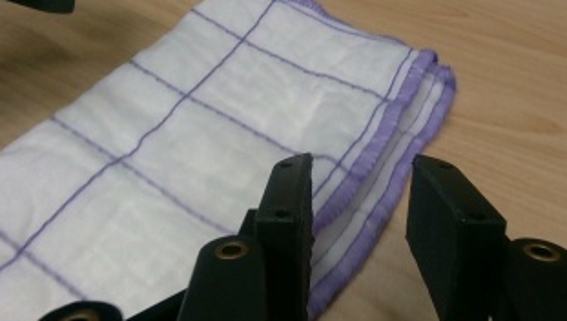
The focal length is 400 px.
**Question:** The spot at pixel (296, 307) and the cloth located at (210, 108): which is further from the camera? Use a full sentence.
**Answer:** Comparing the spot at pixel (296, 307) with the cloth located at (210, 108), the object at greater depth is the cloth located at (210, 108).

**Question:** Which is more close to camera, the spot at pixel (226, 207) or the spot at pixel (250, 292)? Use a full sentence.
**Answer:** For the spot at pixel (226, 207) versus the spot at pixel (250, 292), closer to the camera is the spot at pixel (250, 292).

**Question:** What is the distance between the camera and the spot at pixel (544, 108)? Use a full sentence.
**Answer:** Along the camera's viewing axis, the spot at pixel (544, 108) is 17.2 cm out.

